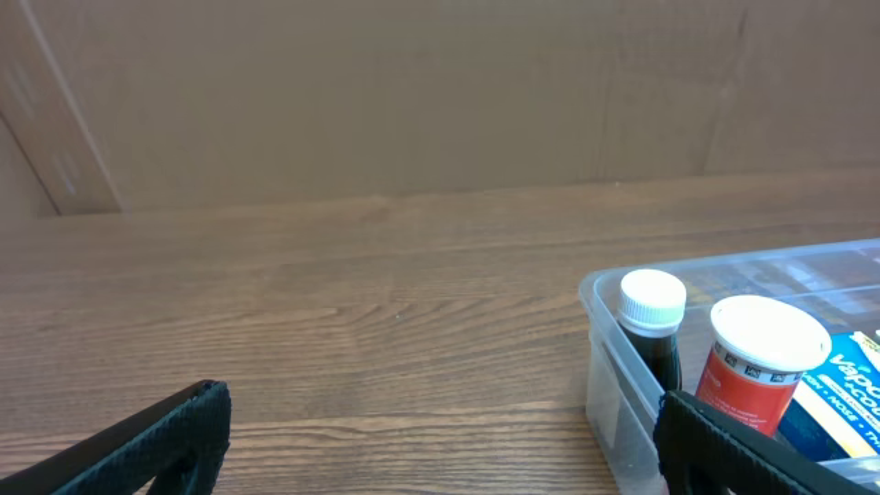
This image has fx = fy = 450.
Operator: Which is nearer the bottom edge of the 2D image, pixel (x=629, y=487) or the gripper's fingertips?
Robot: Pixel (x=629, y=487).
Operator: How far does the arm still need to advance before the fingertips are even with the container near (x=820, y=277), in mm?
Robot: 157 mm.
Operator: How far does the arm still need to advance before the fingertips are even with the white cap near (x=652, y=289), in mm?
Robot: 110 mm.
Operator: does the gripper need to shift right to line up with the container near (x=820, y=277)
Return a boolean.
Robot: True
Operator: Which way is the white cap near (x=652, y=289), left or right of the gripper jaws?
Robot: Right.
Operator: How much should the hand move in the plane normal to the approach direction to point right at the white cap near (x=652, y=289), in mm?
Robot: Right by 100 mm / down by 38 mm.
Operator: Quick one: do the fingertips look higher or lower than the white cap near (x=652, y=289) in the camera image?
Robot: Lower.
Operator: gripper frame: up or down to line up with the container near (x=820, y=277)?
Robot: Down.
